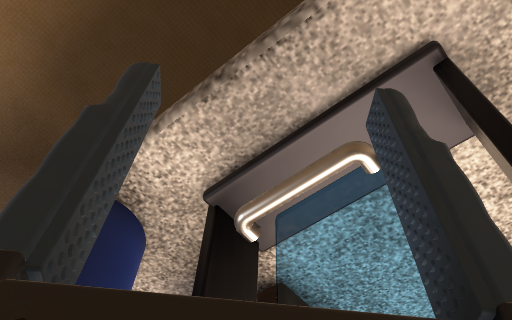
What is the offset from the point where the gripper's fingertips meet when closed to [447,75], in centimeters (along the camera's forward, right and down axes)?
(16.2, 14.2, -4.0)

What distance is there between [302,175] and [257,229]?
5.7cm

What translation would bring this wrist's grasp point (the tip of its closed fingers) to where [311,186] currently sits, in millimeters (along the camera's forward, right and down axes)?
(115, 32, 42)

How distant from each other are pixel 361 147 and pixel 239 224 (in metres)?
0.100

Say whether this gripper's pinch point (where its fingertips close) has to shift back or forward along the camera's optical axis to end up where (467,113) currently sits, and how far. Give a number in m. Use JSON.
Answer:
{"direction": "forward", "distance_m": 0.127}

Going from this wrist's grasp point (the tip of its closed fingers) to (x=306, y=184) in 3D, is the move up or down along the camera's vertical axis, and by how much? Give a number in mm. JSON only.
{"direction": "down", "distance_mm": 41}

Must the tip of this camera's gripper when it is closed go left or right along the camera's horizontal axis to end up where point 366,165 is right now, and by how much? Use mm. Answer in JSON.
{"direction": "right", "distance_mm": 66}

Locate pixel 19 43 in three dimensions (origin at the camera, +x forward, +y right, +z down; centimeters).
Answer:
(112.2, -61.7, -30.4)

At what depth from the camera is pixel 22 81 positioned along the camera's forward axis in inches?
46.54

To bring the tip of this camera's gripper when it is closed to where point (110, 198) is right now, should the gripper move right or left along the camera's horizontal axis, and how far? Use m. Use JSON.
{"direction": "left", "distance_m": 0.043}

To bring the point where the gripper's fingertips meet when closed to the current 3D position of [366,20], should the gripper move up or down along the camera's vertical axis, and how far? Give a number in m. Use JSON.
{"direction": "up", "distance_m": 0.087}

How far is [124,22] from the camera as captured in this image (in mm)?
1083

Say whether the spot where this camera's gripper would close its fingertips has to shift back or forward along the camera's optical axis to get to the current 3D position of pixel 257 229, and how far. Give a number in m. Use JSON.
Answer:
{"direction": "forward", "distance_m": 0.143}

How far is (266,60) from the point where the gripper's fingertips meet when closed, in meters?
0.209

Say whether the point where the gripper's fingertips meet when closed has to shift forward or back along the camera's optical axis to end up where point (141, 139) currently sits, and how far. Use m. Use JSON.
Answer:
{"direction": "back", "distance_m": 0.026}

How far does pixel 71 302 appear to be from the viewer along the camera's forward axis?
0.060 meters

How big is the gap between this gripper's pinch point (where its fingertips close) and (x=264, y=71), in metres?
0.212

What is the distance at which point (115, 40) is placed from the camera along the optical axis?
43.69 inches

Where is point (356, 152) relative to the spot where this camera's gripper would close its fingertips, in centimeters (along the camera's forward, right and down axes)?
(10.0, 5.8, 2.0)
